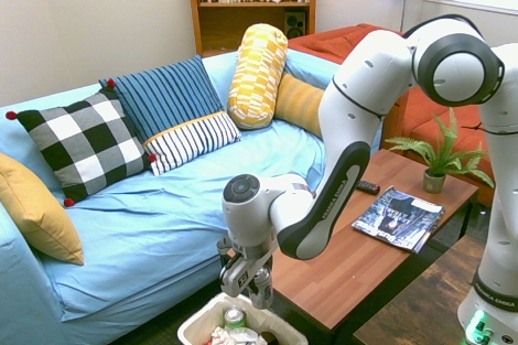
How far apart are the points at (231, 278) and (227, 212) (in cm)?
15.4
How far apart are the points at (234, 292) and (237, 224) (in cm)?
17.5
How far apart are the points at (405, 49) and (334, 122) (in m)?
0.159
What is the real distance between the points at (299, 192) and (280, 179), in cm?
4.7
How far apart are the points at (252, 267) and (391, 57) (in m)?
0.514
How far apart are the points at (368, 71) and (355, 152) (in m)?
0.131
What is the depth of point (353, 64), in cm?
69.9
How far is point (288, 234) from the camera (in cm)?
78.9
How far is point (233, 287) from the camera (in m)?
0.899
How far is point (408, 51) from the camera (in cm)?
69.0
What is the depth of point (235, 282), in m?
0.898
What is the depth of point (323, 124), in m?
0.757
